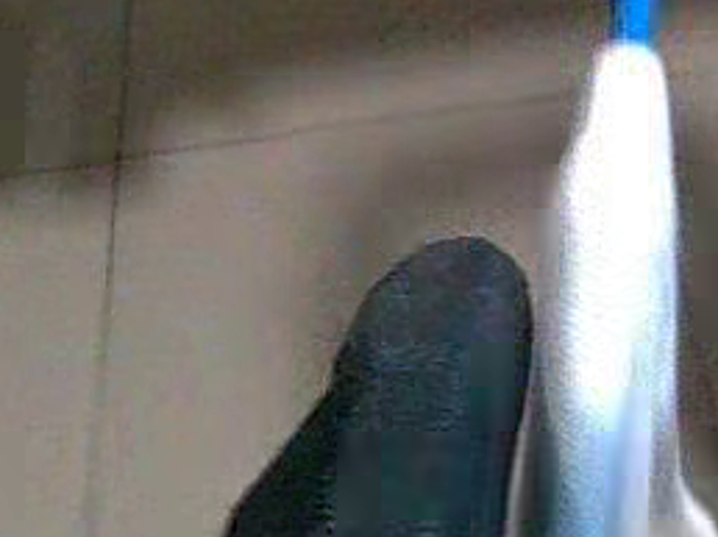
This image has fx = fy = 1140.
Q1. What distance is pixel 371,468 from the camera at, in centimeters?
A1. 6.9

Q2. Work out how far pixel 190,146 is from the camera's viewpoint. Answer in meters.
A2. 1.243

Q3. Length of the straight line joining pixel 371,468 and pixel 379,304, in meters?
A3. 0.029

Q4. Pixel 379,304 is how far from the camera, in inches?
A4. 3.8

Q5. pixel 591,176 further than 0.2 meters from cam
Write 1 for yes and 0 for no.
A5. 0

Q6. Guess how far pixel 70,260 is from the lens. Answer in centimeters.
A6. 119.4

